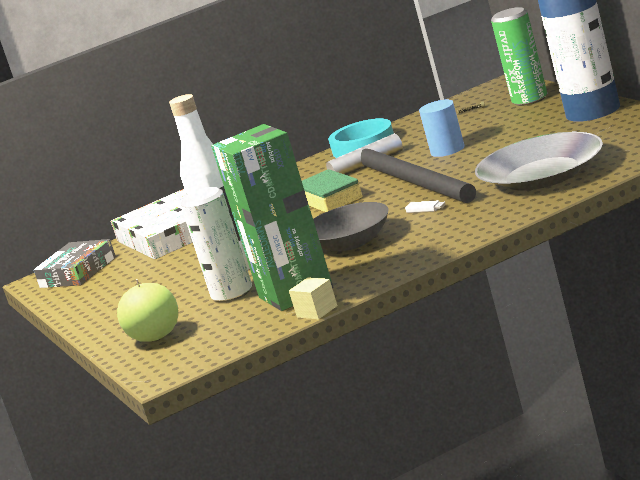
Out of the can at pixel column 216, row 244 and the point at column 316, row 149, which is closer in?
Answer:
the can at pixel column 216, row 244
Depth of the hammer at pixel column 401, row 169 from the viewer?
Answer:
7.7 feet
Depth of the plug at pixel column 424, row 206 from the viewer?
Answer:
7.3 feet
What's the z-distance of the point at column 221, row 272 from the camera?
Answer:
6.9 feet
Find the distance between the hammer at pixel column 401, row 169 and the plug at pixel column 424, row 206.
Answer:
0.4 feet
